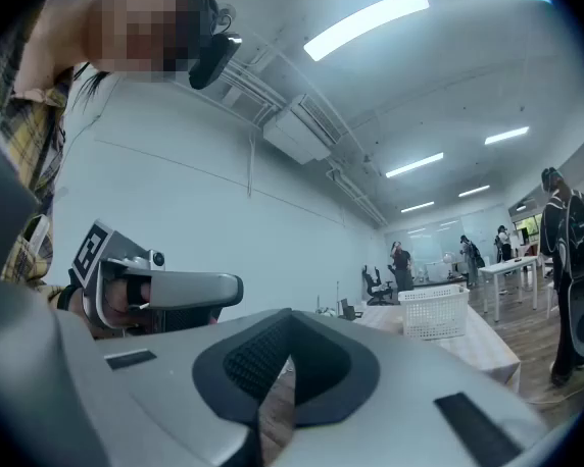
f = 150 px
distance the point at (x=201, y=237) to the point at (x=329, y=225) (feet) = 7
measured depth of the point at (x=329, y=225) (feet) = 10
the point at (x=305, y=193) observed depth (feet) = 8
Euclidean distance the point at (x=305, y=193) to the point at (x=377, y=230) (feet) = 15
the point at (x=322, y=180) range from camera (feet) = 10
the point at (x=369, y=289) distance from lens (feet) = 12
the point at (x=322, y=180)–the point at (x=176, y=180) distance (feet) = 9
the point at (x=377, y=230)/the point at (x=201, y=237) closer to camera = point at (x=201, y=237)
